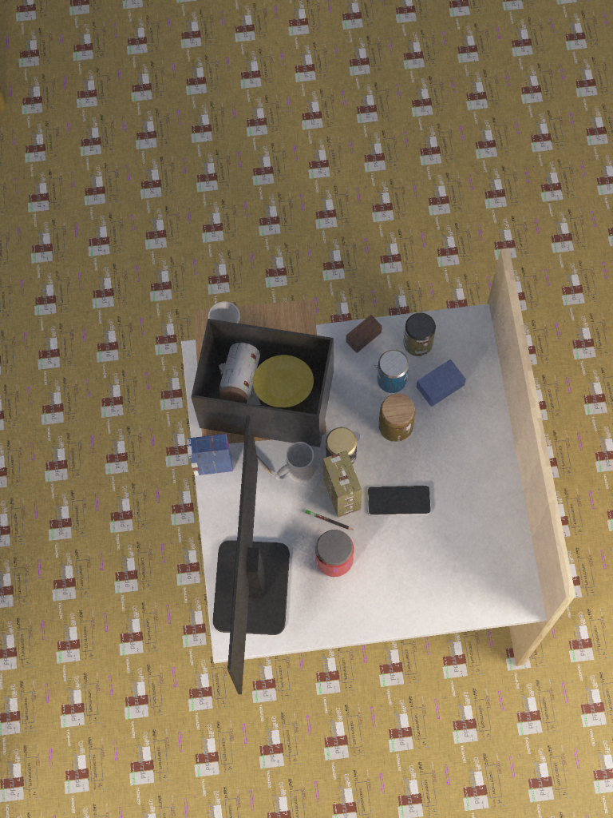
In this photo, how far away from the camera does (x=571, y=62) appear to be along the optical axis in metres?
4.492

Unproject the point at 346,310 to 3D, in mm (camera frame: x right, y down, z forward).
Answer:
(118, -295, 4218)

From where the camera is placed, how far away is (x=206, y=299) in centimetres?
424.0

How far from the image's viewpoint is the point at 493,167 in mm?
4371

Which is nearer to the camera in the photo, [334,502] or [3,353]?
[334,502]

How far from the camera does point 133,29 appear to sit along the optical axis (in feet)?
14.982

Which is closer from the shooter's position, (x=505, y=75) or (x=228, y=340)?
(x=228, y=340)

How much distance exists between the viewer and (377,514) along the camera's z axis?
11.055ft

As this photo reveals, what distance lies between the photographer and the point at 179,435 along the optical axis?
4.095m

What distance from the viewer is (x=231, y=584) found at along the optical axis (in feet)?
10.884

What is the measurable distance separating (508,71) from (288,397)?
1700mm

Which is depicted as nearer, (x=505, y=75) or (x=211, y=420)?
(x=211, y=420)

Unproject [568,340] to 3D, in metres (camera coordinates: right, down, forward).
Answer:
(0.776, -0.202, 4.171)

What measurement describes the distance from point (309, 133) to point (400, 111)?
297 millimetres

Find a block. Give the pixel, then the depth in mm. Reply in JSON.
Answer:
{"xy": [440, 383], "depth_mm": 3441}

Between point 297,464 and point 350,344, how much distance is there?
336 mm

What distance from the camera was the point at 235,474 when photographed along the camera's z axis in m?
3.419

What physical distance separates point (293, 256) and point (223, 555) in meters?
1.253

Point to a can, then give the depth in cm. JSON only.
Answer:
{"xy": [419, 334], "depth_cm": 341.4}
